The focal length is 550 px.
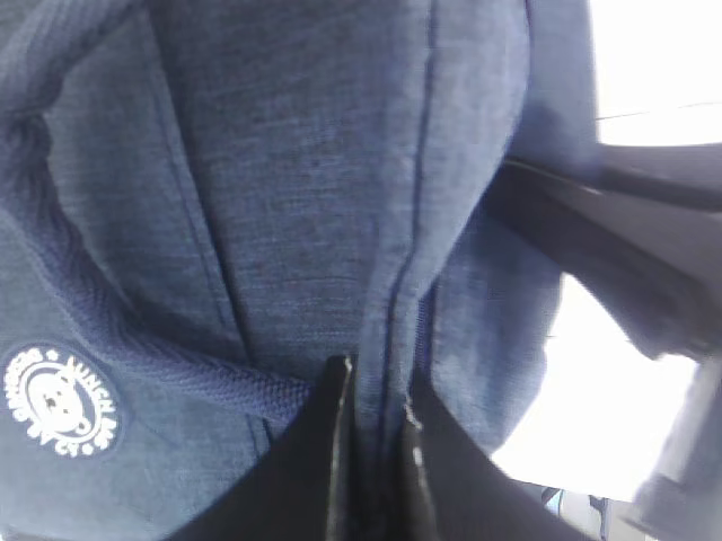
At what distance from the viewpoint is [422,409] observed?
0.09m

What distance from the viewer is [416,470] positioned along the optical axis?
0.08 metres

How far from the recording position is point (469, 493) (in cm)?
7.0

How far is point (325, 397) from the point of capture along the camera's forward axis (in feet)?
0.32

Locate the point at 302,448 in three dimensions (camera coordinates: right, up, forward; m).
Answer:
(-0.009, -0.029, 0.081)

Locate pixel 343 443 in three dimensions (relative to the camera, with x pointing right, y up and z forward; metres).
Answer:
(-0.003, -0.030, 0.086)

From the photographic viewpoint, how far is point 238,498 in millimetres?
69

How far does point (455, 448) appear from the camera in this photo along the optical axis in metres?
0.08

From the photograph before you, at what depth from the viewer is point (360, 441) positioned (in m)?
0.10

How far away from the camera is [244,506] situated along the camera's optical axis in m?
0.07

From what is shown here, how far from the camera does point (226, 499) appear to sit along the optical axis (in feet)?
0.22
